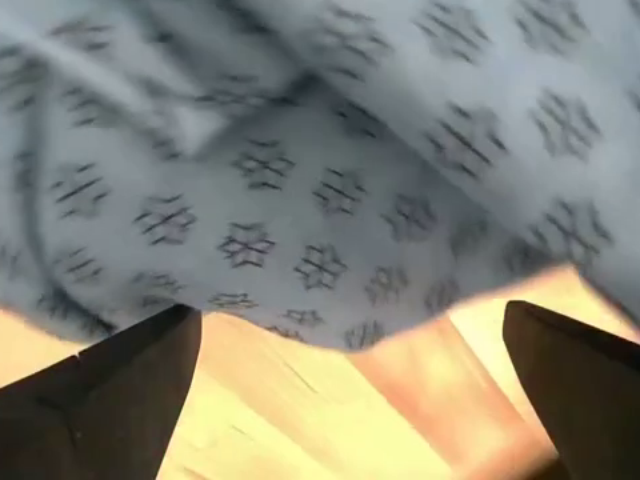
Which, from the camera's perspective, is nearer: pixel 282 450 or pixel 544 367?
pixel 544 367

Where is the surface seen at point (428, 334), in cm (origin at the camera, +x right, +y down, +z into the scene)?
(5.0, 4.3, 19.6)

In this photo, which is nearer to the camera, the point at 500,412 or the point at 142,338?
the point at 142,338

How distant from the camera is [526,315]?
98mm

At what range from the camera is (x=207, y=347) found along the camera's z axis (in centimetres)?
17.6

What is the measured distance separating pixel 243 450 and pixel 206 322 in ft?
0.245

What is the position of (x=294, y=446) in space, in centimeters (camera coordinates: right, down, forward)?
(-1.3, 10.1, 20.9)

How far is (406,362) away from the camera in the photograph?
7.91 inches

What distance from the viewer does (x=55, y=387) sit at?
0.061 meters

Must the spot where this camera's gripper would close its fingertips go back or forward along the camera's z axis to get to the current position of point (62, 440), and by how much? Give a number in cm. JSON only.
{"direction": "back", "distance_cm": 5.3}

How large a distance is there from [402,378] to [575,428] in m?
0.126

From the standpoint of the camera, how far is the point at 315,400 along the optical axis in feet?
0.656

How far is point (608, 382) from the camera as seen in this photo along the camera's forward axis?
7.4 cm

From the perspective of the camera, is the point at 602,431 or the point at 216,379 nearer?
the point at 602,431

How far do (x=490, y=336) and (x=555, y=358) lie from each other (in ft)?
0.405

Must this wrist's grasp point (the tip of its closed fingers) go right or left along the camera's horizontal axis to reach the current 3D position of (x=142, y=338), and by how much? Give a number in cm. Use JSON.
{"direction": "left", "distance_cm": 4.4}

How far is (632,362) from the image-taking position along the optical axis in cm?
7.2

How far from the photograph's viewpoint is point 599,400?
0.251 feet

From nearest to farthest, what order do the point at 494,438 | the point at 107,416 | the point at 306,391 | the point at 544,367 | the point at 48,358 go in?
the point at 107,416 < the point at 544,367 < the point at 48,358 < the point at 306,391 < the point at 494,438

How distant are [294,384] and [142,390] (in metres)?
0.125

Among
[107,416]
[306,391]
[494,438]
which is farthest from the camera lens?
[494,438]

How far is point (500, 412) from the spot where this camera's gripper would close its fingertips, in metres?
0.165

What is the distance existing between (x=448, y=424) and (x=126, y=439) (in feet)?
0.635

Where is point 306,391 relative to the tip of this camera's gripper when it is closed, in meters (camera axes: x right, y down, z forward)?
(-0.017, 0.050, 0.087)

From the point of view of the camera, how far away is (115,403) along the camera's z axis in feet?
0.223

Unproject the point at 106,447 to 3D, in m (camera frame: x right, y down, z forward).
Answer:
(-0.033, 0.032, 0.066)

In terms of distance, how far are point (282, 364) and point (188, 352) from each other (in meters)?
0.095
